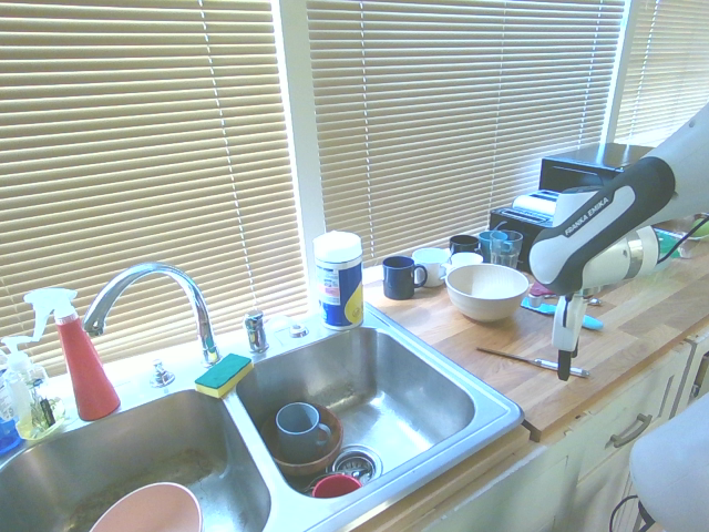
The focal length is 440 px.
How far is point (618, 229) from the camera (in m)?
0.512
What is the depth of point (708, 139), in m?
0.427
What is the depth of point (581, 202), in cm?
68.1
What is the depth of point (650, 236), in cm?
61.4
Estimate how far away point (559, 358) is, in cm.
78.1
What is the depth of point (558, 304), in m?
0.724
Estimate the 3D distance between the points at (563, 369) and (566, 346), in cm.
9.4
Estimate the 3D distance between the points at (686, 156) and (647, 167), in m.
0.034
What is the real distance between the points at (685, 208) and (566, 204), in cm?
23.4
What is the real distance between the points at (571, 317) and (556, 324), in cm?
2.5
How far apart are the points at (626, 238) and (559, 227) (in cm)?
10.1
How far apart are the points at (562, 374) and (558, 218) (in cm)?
28.9
